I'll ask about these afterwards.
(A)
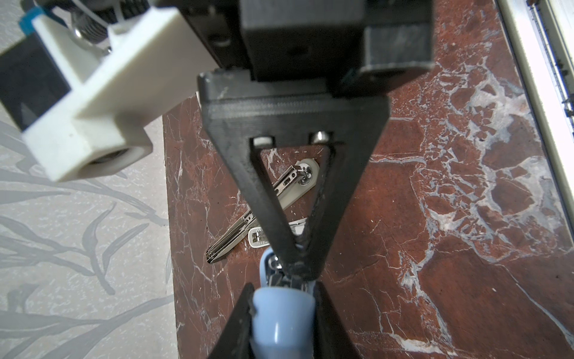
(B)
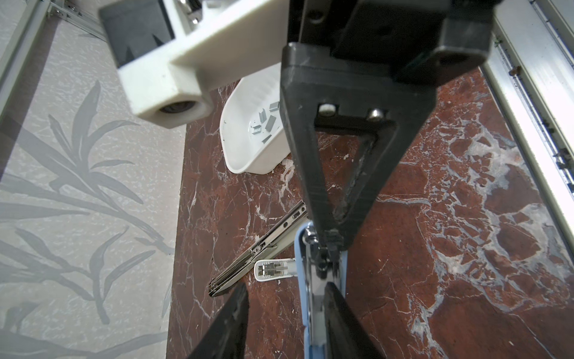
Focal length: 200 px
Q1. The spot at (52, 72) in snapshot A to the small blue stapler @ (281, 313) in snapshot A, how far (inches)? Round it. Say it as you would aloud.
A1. Four inches.

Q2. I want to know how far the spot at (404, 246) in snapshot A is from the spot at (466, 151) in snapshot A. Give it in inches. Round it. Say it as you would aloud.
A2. Four inches.

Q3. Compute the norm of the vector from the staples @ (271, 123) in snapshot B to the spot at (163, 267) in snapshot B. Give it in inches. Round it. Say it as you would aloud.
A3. Twenty inches.

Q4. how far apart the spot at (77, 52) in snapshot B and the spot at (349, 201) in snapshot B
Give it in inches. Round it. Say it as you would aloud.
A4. Thirty-four inches.

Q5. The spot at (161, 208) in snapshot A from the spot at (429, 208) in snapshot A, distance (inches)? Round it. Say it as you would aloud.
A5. Twenty-six inches.

